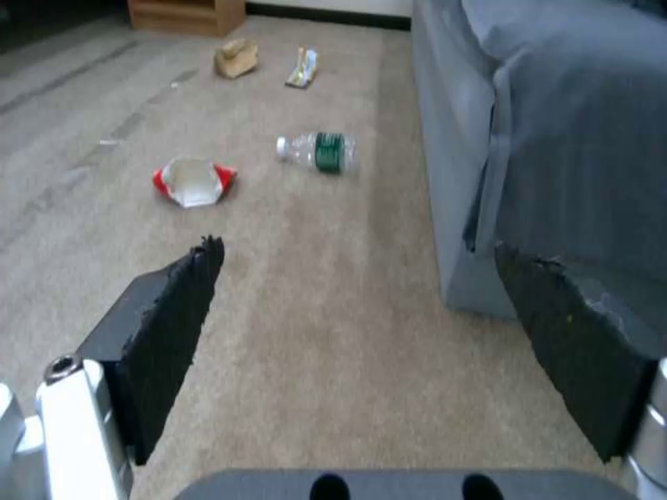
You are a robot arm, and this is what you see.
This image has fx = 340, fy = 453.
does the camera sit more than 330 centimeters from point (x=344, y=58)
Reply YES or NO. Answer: NO.
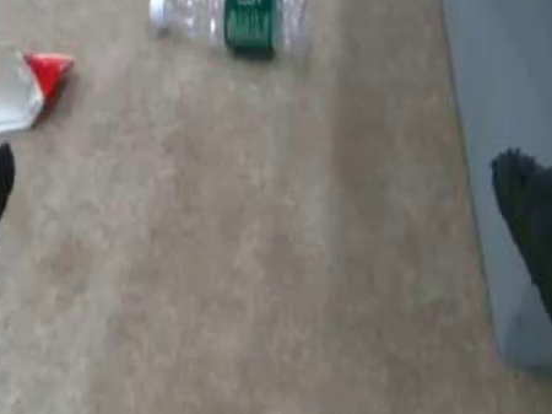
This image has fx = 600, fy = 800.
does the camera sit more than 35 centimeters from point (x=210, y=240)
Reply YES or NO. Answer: YES.
